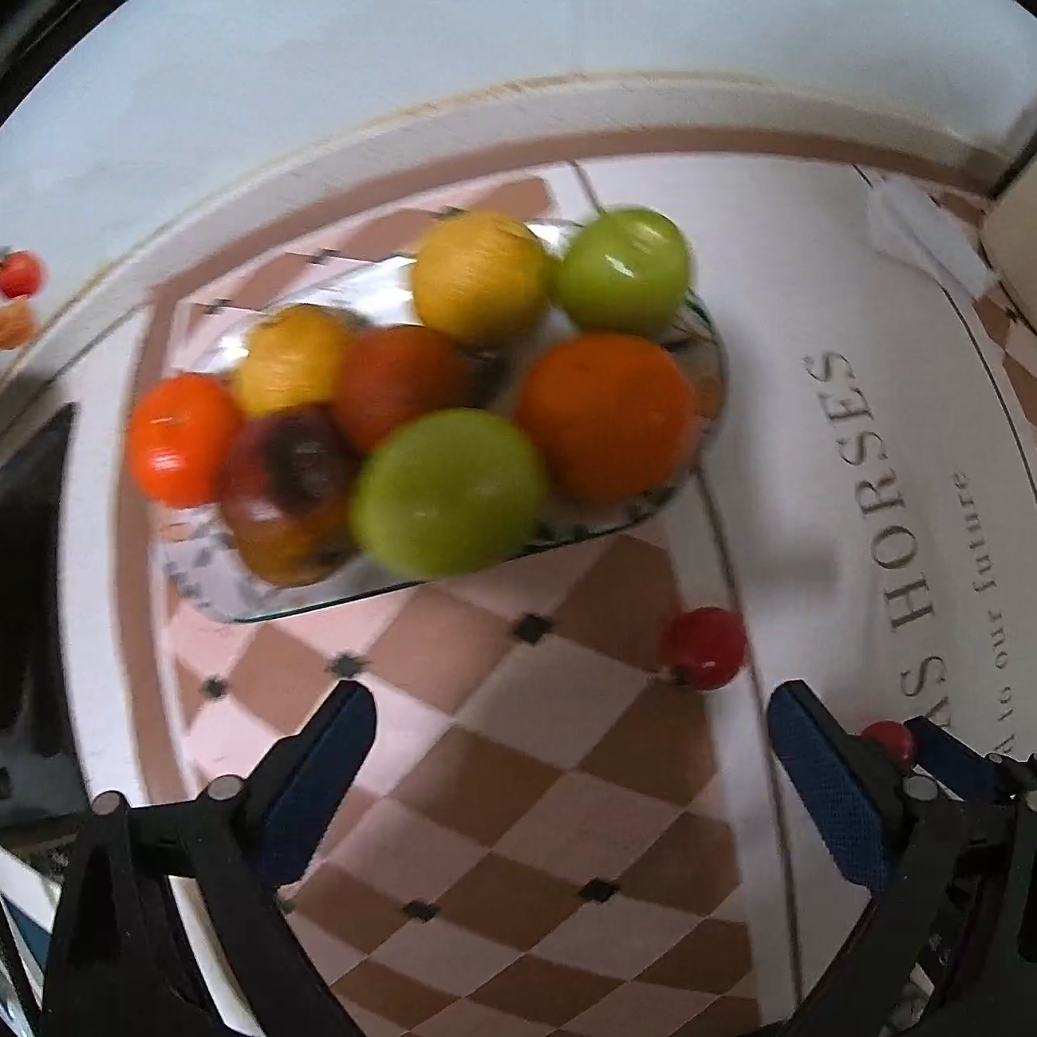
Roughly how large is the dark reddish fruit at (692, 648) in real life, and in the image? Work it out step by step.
True span ≈ 3.2 cm
Opposite edges: (660, 648), (746, 648)
Apparent span = 746 - 660 = 86 px
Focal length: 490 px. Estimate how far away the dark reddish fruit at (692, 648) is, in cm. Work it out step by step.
Distance from the camera = focal length · true span / apparent span = 490 · 3.2 / 86 = 18.2 cm
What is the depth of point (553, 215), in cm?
23.6
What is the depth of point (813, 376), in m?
0.214
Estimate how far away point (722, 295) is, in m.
0.223
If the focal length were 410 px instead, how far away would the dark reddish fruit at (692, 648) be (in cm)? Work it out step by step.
Distance from the camera = focal length · true span / apparent span = 410 · 3.2 / 86 = 15.3 cm
